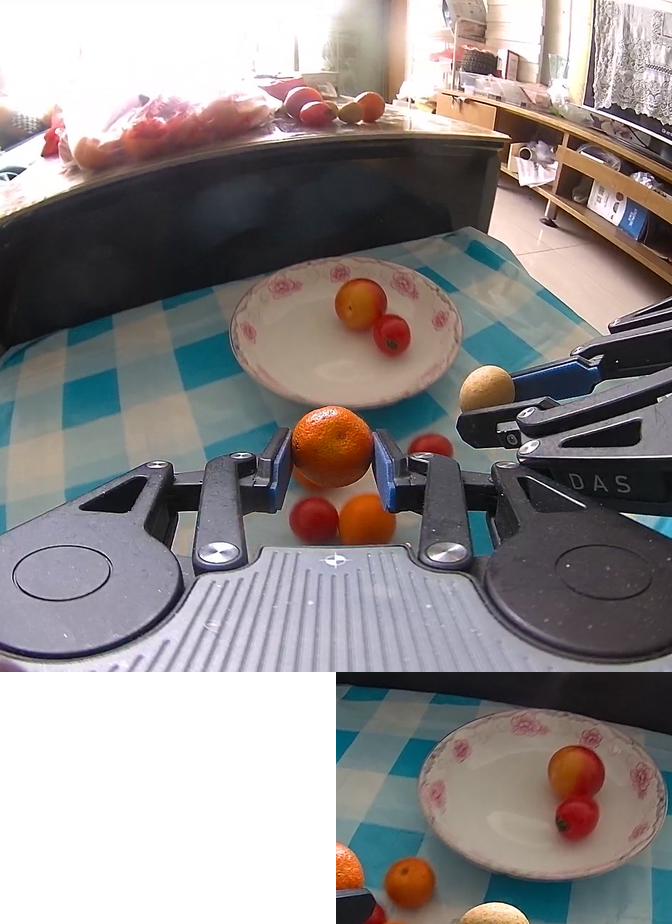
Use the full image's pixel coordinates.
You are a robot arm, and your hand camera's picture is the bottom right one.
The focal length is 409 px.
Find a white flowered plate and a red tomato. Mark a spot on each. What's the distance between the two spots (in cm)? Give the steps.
White flowered plate: pixel (486, 820), depth ≈ 28.8 cm
Red tomato: pixel (577, 816), depth ≈ 25.7 cm
Offset in the image plane ≈ 5.8 cm
Depth offset = 28.8 − 25.7 = 3.1 cm
Distance = √(offset in the image plane² + depth offset²) = √(5.8² + 3.1²) = 6.6 cm
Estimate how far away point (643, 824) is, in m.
0.258
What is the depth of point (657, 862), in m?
0.266
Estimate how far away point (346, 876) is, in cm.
16.5
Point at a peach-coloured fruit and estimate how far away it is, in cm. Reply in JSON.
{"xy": [575, 770], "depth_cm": 27.1}
